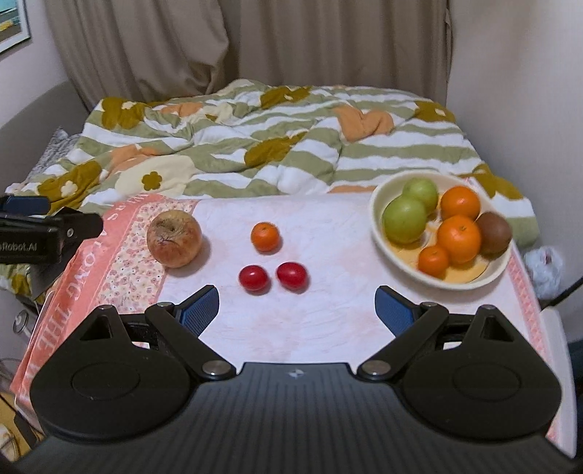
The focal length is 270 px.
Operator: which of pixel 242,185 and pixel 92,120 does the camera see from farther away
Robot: Pixel 92,120 is further away.
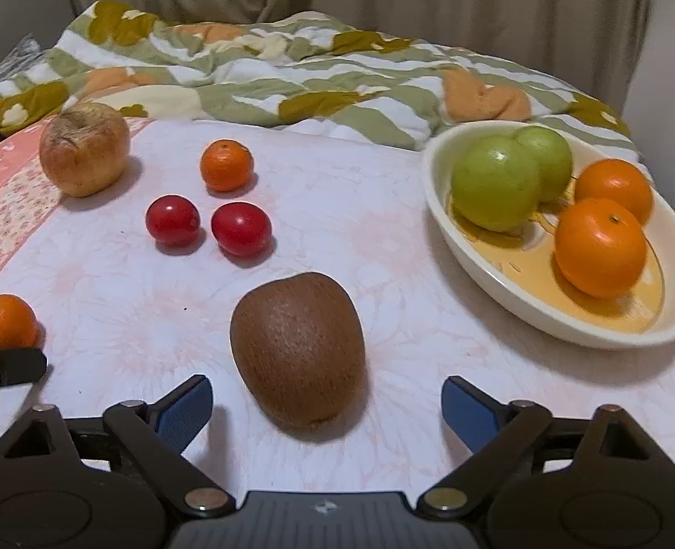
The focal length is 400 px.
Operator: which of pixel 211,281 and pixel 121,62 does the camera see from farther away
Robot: Pixel 121,62 is further away.
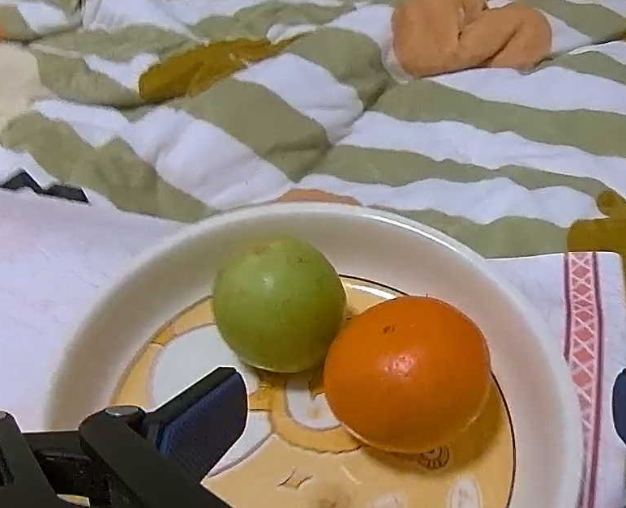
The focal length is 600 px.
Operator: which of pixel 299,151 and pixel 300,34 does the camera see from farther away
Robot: Pixel 300,34 is further away.
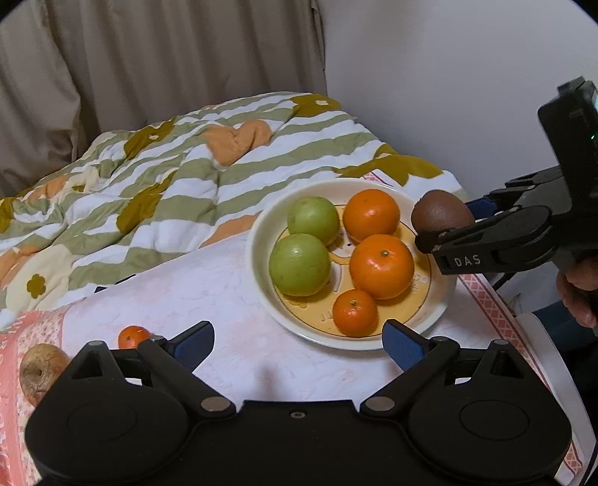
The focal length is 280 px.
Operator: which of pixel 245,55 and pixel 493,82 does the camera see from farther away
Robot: Pixel 245,55 is further away.
